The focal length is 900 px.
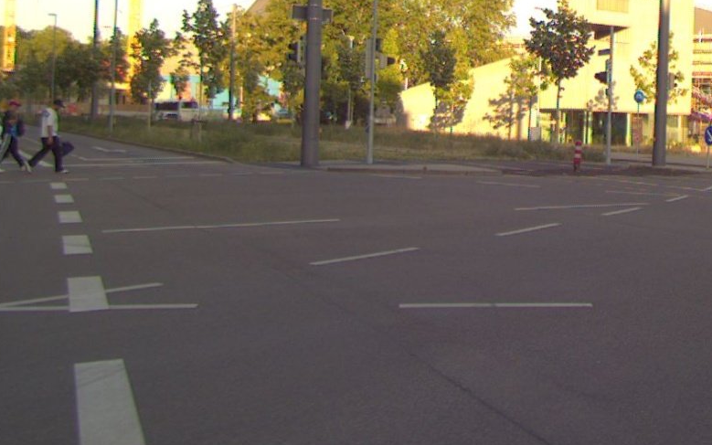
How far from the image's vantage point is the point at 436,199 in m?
14.8

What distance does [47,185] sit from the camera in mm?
17402

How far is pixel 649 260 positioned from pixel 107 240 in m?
5.71

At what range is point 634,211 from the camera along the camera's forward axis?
1302 cm

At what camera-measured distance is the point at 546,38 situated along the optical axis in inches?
1316

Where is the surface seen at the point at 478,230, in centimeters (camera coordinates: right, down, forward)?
(149, 11, 1096)

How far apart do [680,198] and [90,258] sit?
10032mm

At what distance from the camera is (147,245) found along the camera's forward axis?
391 inches

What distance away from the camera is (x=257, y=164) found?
2287cm

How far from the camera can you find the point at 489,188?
16.7 m

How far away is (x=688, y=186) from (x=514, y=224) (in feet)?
25.9

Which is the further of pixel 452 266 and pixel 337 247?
pixel 337 247

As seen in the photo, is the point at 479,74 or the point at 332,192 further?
the point at 479,74

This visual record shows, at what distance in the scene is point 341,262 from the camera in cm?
888

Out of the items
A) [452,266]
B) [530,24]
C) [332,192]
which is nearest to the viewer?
[452,266]

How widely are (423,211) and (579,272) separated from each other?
16.5 ft

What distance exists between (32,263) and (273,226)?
3.19m

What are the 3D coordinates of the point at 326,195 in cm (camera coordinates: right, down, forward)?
(-44, -45, 1552)

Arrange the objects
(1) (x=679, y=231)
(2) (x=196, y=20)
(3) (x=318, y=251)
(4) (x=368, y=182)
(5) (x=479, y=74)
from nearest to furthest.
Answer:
(3) (x=318, y=251)
(1) (x=679, y=231)
(4) (x=368, y=182)
(2) (x=196, y=20)
(5) (x=479, y=74)

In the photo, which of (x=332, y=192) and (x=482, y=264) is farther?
(x=332, y=192)

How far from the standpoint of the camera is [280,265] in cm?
874

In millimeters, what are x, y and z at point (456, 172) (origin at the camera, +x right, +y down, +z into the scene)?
(2286, -1085, 20577)

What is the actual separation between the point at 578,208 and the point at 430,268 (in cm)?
538
